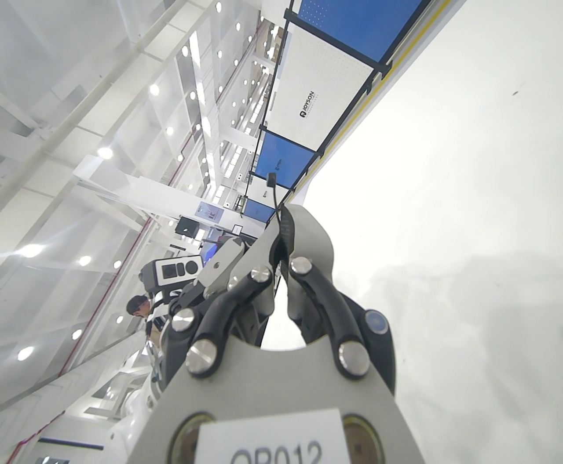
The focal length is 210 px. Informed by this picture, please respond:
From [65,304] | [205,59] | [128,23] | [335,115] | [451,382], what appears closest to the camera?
[451,382]

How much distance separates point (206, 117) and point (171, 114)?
1069mm

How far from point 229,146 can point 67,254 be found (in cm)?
544.6

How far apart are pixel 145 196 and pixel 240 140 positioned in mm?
3702

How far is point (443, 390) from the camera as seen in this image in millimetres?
137

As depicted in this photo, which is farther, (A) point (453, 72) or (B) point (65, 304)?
(B) point (65, 304)

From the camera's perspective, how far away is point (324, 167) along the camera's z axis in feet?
2.040

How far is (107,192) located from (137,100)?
2380 mm

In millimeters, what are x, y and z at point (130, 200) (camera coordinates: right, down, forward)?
(-3919, -552, 4955)

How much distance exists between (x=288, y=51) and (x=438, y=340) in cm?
264.5

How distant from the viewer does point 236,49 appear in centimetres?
691.9

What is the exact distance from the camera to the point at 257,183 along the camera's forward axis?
432.8 centimetres

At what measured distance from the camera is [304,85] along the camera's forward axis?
7.552ft

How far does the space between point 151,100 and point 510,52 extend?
733.5 centimetres

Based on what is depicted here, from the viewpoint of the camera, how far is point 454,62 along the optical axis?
239 millimetres

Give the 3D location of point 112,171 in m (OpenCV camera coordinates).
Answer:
(-4.033, -1.180, 4.568)

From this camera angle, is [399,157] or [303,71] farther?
[303,71]

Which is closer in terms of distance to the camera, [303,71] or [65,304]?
[303,71]

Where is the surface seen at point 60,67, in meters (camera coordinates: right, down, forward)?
(-4.276, -2.938, 3.654)

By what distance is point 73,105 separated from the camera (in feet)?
13.476

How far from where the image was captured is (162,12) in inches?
200.00

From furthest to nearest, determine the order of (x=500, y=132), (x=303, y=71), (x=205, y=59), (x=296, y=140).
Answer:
1. (x=205, y=59)
2. (x=296, y=140)
3. (x=303, y=71)
4. (x=500, y=132)

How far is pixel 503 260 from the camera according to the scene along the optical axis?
13.3 cm
